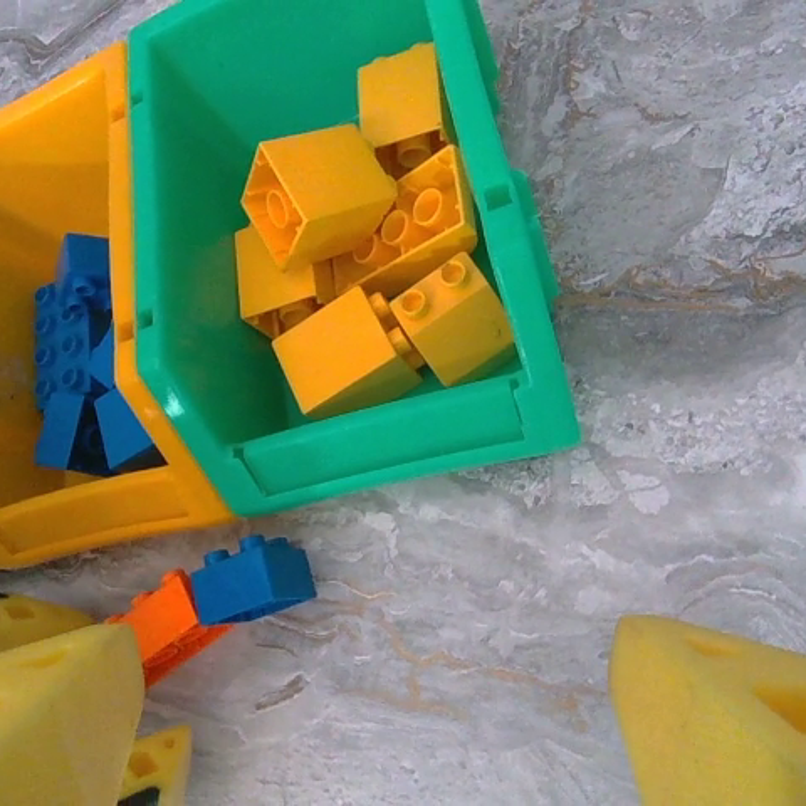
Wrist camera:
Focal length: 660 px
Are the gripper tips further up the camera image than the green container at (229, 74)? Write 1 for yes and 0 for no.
0.

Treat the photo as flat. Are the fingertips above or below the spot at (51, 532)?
In the photo, the fingertips are below the spot at (51, 532).

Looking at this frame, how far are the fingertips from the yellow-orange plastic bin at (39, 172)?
Around 28.1 centimeters to the yellow-orange plastic bin at (39, 172).

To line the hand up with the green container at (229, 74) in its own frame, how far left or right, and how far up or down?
In the tool frame, pointing the fingers straight at the green container at (229, 74) calls for a shift of 5.5 centimeters left and 8.0 centimeters up.

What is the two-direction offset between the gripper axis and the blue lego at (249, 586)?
The in-plane displacement from the gripper axis to the blue lego at (249, 586) amounts to 4.1 centimeters left and 8.0 centimeters down.

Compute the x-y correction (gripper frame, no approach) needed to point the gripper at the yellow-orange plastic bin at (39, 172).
To line the gripper up with the yellow-orange plastic bin at (39, 172) in its own frame, it should move 14.6 centimeters left and 4.2 centimeters up.

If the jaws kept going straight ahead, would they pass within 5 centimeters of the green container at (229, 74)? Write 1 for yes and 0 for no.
0

